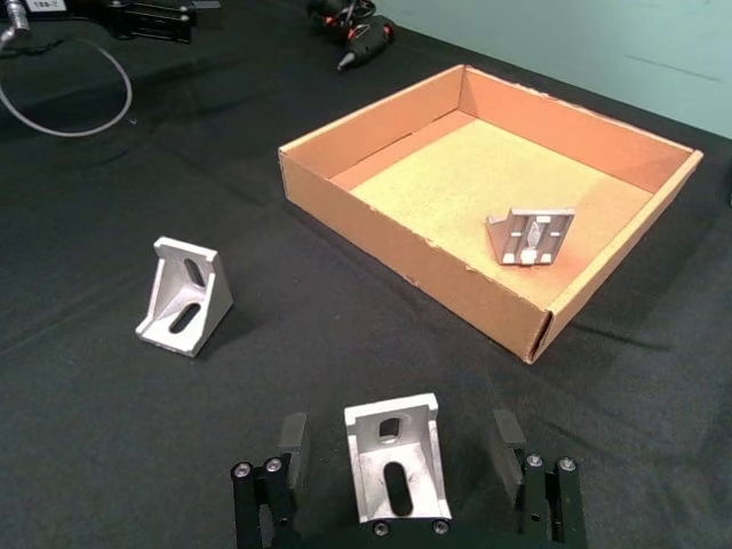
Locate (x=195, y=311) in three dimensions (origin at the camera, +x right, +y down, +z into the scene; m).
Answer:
(-0.093, 0.020, 0.245)

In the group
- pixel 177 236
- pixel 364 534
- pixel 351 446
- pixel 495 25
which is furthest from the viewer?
pixel 495 25

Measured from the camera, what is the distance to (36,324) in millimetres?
243

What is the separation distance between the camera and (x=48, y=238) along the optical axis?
29.1 centimetres

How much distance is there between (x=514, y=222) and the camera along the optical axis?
24.9 centimetres

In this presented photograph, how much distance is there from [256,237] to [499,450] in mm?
203

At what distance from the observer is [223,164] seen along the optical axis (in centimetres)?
35.2

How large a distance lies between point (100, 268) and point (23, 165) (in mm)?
152

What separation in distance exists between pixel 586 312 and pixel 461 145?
0.181 meters

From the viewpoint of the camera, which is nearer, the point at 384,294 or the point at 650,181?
the point at 384,294

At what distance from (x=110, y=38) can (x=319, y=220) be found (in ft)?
1.425

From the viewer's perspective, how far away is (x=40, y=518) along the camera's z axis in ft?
0.584

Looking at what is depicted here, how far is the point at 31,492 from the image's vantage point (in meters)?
0.184

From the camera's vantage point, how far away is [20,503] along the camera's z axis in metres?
0.182

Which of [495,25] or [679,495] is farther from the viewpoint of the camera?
[495,25]

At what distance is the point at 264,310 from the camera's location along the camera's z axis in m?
0.251

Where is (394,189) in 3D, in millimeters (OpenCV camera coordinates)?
(21, -63, 329)

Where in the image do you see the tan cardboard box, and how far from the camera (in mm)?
(400,245), 254 mm
